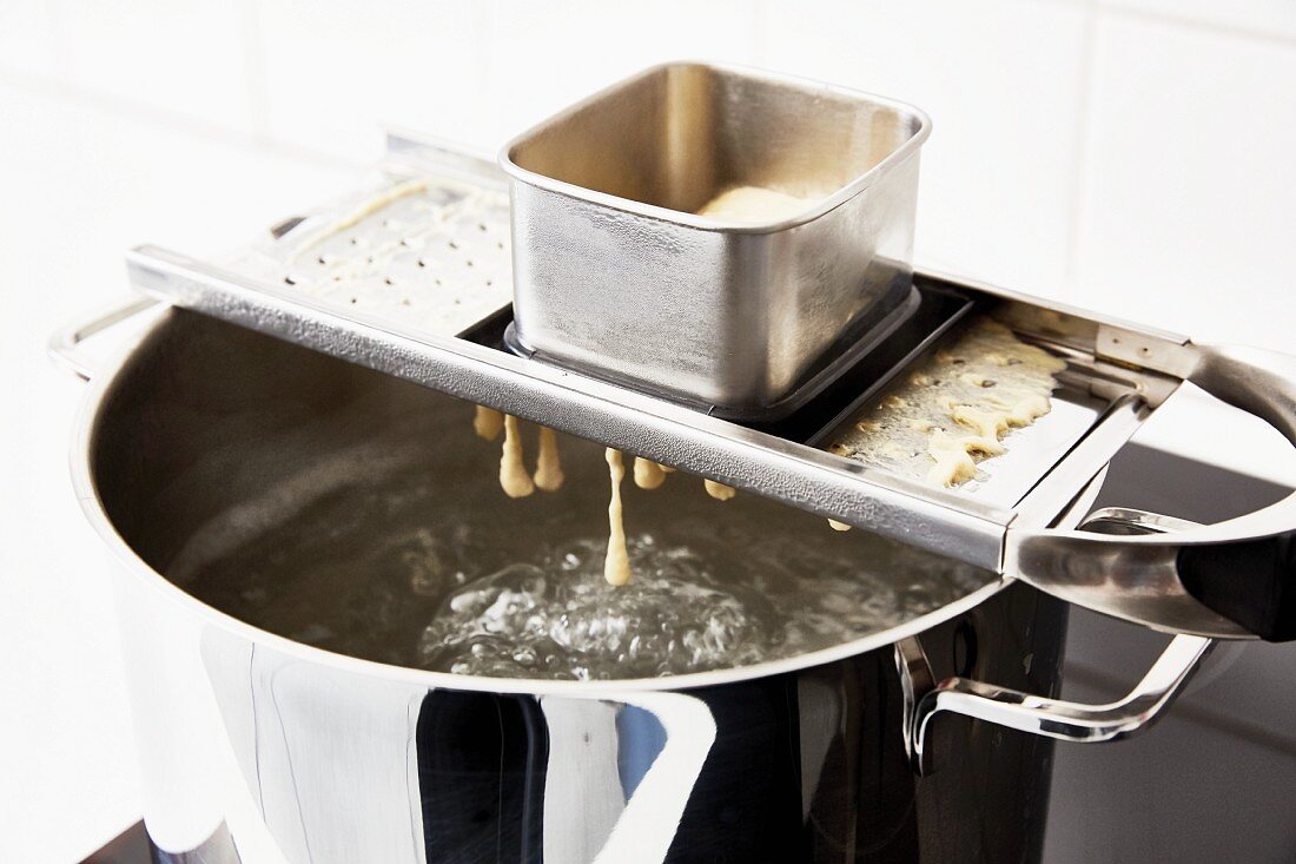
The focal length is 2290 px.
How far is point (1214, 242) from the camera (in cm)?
75.0
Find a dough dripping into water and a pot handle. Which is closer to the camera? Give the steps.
Dough dripping into water: at (616, 525), depth ≈ 66.0 cm
Pot handle: at (1040, 706), depth ≈ 54.5 cm
Depths: 54.5 < 66.0
Closer to the camera: pot handle
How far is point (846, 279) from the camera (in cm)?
61.7
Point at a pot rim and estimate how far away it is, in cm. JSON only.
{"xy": [405, 672], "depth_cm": 52.7}
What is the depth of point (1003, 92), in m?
0.77
